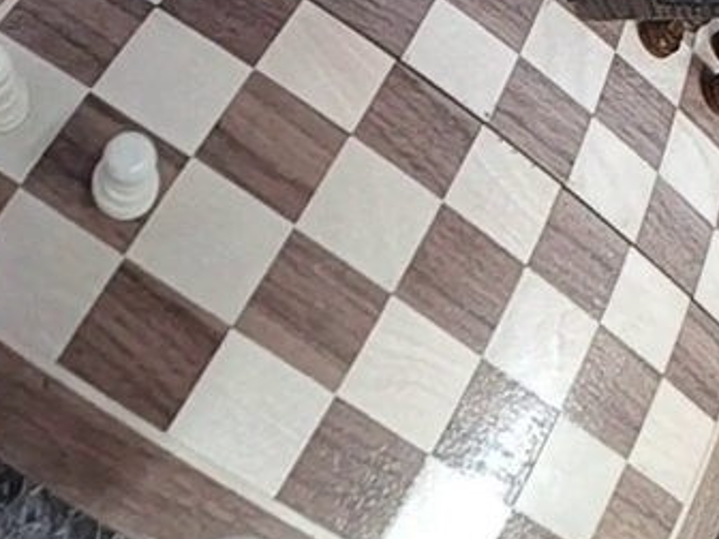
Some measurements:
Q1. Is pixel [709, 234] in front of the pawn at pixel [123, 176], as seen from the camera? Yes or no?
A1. no

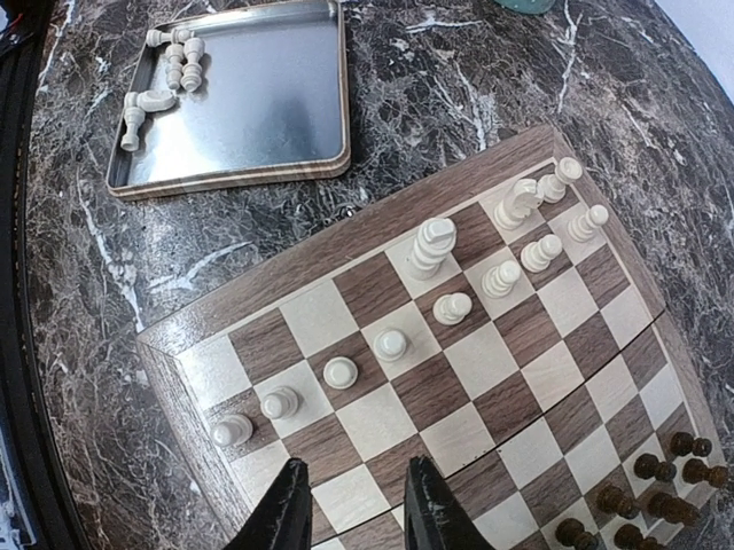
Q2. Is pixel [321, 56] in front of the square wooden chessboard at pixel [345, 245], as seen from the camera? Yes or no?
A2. no

